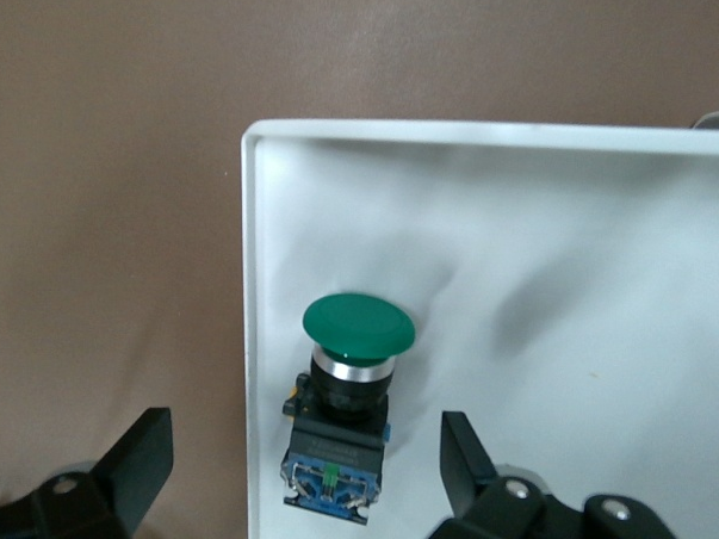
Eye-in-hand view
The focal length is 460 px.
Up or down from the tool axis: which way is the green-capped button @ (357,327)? The gripper should go up.
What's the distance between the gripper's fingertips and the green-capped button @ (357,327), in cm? That's about 4.6 cm.
